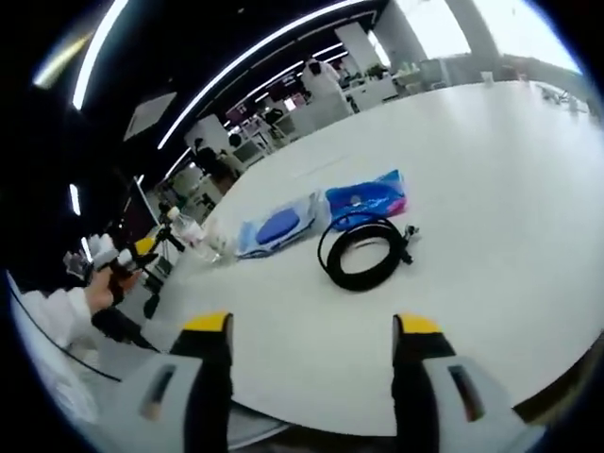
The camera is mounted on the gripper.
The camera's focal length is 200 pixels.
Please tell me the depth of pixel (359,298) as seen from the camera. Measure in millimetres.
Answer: 212 millimetres
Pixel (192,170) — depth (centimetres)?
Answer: 481.4 centimetres
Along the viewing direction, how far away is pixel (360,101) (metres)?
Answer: 2.498 metres
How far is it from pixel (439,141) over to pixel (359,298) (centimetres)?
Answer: 39.6 centimetres
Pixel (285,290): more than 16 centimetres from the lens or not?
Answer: yes
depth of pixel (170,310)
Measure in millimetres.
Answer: 427 millimetres
